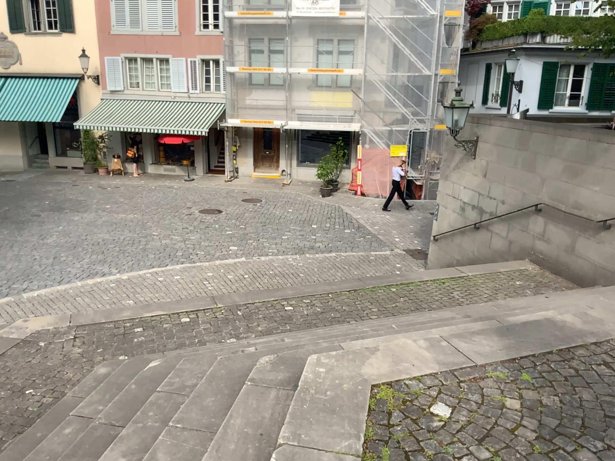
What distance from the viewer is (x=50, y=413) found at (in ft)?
12.1

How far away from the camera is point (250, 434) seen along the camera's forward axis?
2.31 m

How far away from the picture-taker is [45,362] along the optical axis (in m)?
4.85

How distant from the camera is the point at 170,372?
11.2 feet

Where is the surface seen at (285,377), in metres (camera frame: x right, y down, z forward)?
(-0.09, 0.79, 2.74)

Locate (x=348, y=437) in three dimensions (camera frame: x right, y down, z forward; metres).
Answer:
(0.19, 0.85, 2.09)

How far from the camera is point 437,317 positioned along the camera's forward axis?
3.54 m

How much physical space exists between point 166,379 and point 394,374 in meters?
1.56

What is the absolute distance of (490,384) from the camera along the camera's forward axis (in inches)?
100

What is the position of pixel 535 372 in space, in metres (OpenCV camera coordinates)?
(1.22, 0.74, 2.65)

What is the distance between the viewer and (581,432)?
2.20 m

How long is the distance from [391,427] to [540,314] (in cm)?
172

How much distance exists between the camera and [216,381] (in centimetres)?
299

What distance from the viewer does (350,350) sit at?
2.80 meters

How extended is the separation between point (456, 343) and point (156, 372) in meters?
2.02
